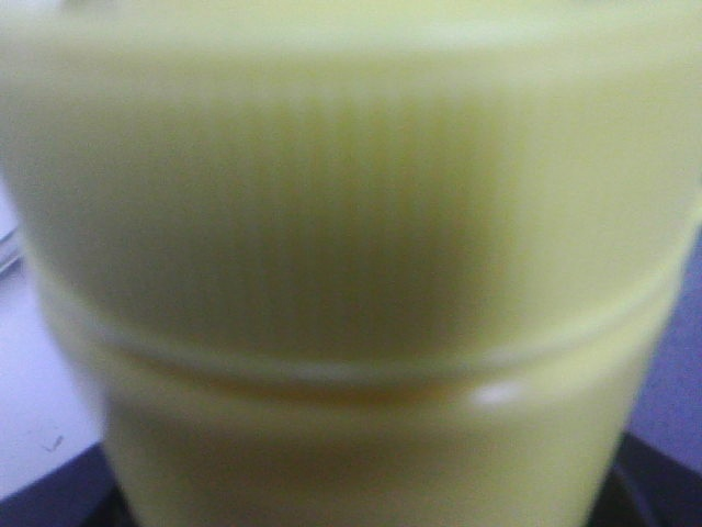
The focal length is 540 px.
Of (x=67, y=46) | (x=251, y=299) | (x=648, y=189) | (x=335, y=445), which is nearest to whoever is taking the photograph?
(x=335, y=445)

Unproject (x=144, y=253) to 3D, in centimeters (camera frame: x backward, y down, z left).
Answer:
(-10.7, 0.0, 4.0)

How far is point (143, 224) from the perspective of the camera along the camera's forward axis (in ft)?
0.350

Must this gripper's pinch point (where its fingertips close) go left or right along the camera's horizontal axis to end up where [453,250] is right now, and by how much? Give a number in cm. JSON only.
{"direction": "right", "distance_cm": 1.9}

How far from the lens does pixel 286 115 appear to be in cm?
11.0

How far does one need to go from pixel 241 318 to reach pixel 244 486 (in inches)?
1.42

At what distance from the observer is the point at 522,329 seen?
14.6 centimetres

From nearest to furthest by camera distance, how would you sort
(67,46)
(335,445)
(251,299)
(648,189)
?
(335,445), (251,299), (67,46), (648,189)

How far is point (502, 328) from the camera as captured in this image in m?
0.127

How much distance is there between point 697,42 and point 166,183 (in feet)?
0.599

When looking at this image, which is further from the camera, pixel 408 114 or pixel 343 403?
pixel 408 114

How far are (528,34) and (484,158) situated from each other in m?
0.045

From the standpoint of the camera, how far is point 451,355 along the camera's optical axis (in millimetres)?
109

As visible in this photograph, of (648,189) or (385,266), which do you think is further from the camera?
(648,189)

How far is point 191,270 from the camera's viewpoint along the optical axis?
0.341ft

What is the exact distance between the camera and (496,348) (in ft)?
0.395

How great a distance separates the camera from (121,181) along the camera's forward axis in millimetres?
109

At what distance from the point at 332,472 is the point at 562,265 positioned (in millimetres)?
108

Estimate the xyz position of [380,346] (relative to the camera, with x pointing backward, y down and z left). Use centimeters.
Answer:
(-10.0, 1.8, -0.6)

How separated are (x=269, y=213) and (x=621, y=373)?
146 millimetres

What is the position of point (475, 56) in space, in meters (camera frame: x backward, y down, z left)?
(-0.130, -0.047, -0.031)

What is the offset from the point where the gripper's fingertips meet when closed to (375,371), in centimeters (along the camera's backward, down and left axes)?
(1.9, -1.0, -0.2)

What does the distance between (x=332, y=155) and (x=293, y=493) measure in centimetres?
6.2

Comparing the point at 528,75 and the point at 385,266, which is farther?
the point at 528,75

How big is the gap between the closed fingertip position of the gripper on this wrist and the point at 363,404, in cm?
3.5

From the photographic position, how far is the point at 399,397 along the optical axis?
8.3 cm

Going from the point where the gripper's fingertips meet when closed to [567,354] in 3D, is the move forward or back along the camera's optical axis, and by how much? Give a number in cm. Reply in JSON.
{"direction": "forward", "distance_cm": 4.0}
